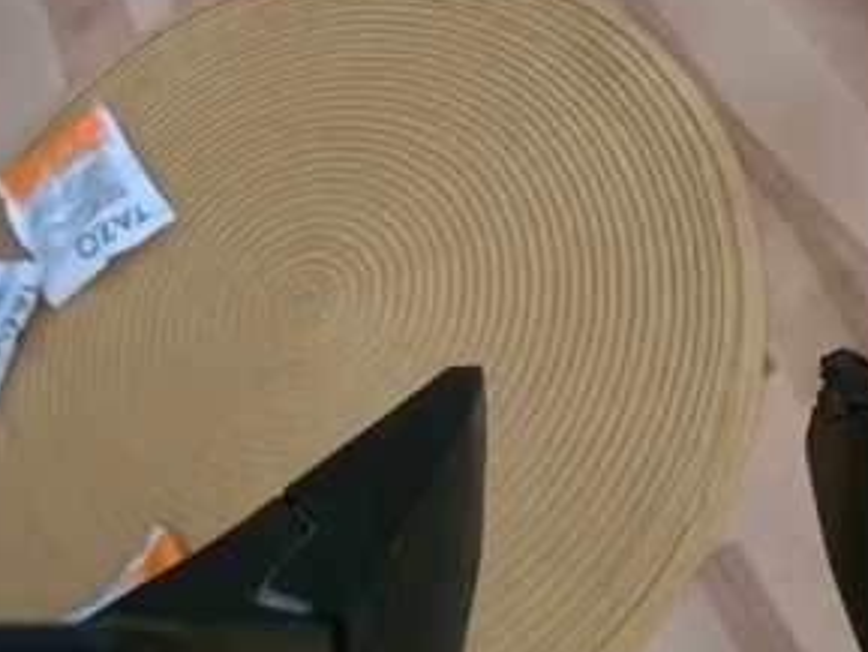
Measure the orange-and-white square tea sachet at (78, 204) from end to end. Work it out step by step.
True size ≈ 6.3 cm
Opposite edges: (23, 242), (140, 163)
Size in pixels = sqrt((140 - 23)^2 + (242 - 163)^2) = 141 px
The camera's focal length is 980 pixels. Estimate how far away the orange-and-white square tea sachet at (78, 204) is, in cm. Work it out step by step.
Depth = focal length * true size / size in pixels = 980 * 6.3 / 141 = 43.8 cm
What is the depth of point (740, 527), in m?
0.33
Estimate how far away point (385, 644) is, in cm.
6.8
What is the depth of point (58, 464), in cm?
38.9
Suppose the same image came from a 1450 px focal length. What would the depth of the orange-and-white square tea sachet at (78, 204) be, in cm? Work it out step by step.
Depth = focal length * true size / size in pixels = 1450 * 6.3 / 141 = 64.8 cm
